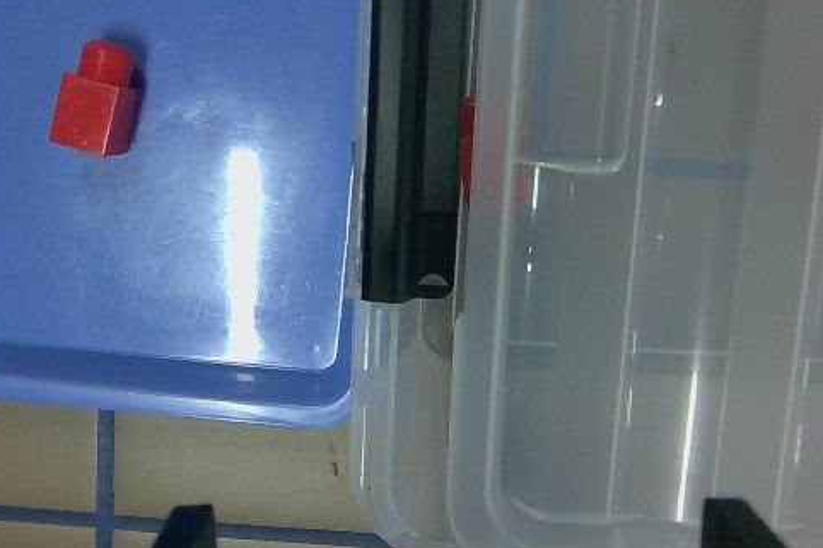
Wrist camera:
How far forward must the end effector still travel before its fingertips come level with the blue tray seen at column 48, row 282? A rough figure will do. 30 centimetres
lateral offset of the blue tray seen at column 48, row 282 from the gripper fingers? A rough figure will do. left 21 centimetres
